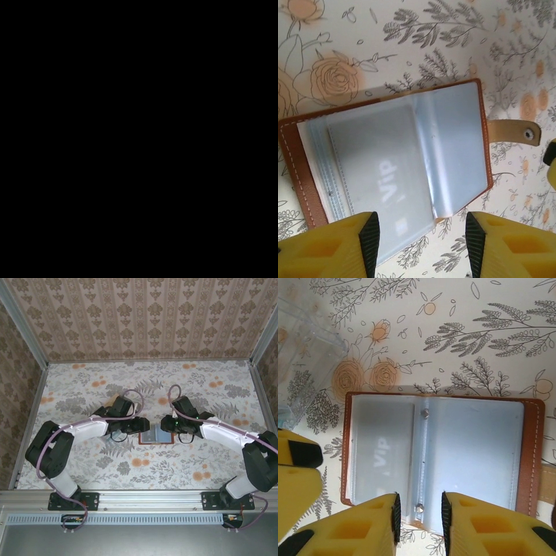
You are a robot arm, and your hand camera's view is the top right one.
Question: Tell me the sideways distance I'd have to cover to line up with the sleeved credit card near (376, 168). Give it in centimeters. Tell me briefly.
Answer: Should be 2.7 centimetres left.

